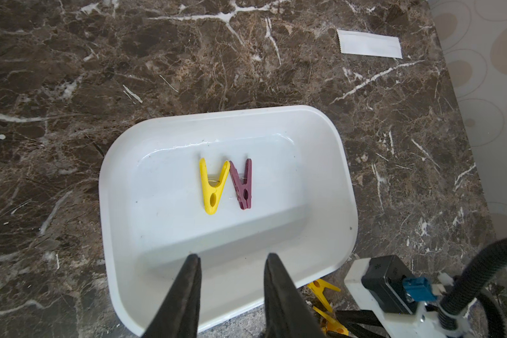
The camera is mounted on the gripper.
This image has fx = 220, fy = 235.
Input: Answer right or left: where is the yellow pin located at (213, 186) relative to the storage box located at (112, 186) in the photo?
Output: right
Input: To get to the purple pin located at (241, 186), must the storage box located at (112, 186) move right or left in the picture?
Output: right
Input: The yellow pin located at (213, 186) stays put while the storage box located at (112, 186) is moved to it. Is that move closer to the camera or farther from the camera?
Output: farther
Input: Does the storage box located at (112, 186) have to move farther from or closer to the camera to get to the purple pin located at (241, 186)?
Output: farther
